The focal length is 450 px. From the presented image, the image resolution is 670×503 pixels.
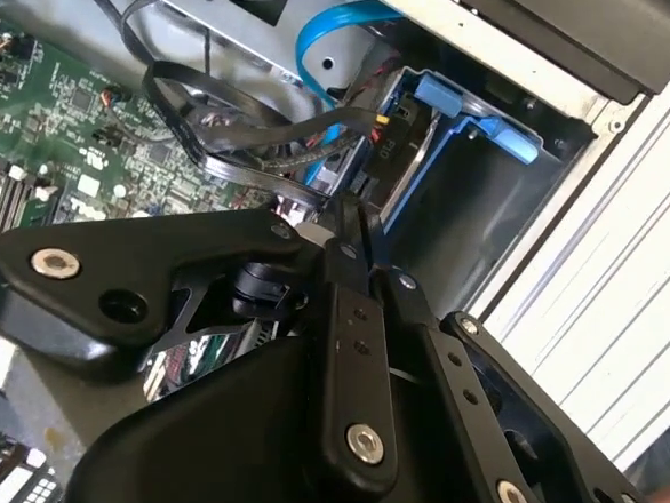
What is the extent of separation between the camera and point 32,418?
0.07 m

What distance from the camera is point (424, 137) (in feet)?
0.56

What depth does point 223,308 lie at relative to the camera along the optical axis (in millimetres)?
113

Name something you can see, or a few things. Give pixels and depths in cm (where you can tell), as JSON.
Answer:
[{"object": "black wire plug", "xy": [383, 125]}, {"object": "blue cable", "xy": [329, 29]}, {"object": "disk", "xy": [409, 165], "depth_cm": 17.3}]

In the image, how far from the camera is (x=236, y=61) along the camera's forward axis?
11.36 inches

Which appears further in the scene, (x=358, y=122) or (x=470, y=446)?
(x=358, y=122)

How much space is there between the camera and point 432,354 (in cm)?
9.4

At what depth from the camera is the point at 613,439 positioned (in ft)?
1.29

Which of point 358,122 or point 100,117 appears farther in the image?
point 100,117

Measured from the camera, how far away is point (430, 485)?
2.90 inches

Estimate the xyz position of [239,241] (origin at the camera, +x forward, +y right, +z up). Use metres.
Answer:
(0.104, -0.022, 0.002)

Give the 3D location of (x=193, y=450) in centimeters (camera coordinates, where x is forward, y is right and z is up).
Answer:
(6.3, -1.9, -2.8)

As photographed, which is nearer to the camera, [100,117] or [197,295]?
[197,295]

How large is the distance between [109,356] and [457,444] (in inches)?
2.24

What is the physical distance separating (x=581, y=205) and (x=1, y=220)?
0.41m

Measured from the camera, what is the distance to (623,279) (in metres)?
0.34

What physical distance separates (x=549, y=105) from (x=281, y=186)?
0.09 metres
